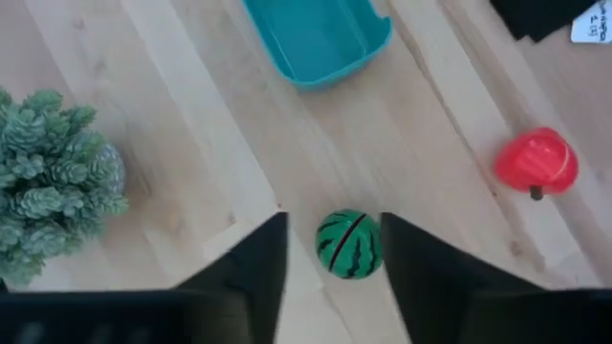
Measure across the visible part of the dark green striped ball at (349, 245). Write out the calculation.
Real size ≈ 5.6 cm
Edge pixels: (349, 209), (349, 278)
Apparent size = 278 - 209 = 69 px
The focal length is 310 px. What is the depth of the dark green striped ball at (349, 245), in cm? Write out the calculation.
Distance = focal length × real size / apparent size = 310 × 5.6 / 69 = 25.2 cm
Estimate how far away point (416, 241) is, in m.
0.08
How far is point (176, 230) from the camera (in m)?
0.31
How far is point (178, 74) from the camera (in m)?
0.32
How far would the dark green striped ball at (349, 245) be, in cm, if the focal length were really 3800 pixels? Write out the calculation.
Distance = focal length × real size / apparent size = 3800 × 5.6 / 69 = 308.4 cm
